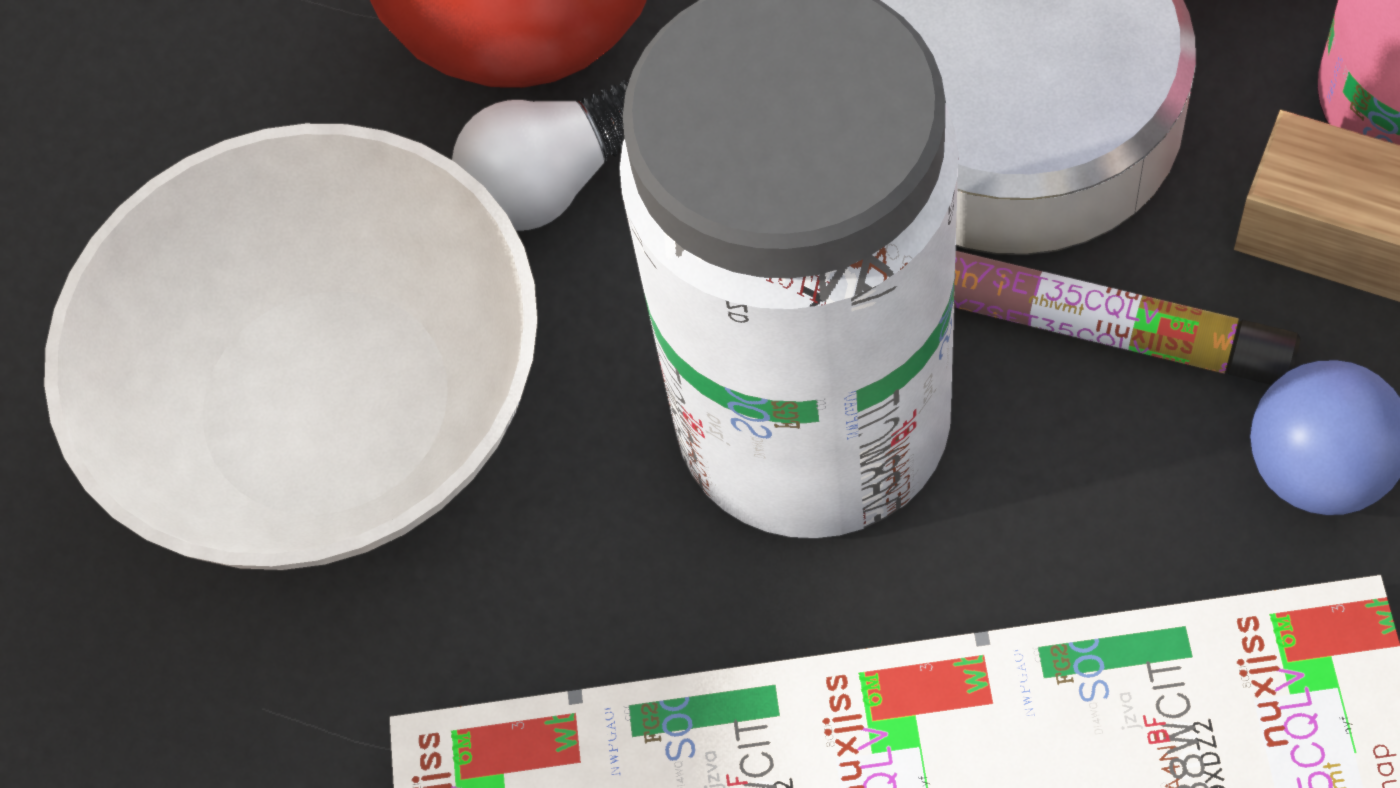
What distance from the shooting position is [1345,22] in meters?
0.533

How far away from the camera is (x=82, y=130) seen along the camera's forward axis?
0.601 metres

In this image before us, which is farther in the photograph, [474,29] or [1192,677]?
[474,29]

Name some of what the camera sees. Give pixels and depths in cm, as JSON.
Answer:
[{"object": "ball", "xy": [1328, 437], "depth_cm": 49.5}, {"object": "bowl", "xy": [291, 346], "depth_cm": 56.1}]

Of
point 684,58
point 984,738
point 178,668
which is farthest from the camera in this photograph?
point 178,668

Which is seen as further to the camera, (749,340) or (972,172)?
(972,172)

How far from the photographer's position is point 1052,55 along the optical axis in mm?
543

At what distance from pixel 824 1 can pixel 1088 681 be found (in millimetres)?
166

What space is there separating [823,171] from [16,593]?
24.3 centimetres

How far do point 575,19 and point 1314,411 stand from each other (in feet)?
0.648

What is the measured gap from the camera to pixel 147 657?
0.532 m

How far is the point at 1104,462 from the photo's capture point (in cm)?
53.3

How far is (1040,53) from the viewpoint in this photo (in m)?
0.543

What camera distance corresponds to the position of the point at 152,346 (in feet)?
1.810

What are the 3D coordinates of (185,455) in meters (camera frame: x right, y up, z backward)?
(-0.124, -0.015, -0.545)

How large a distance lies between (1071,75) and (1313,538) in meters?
0.123

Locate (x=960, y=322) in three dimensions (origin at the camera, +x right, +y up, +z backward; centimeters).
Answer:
(6.4, 1.7, -55.3)

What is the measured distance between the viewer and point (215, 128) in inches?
23.51
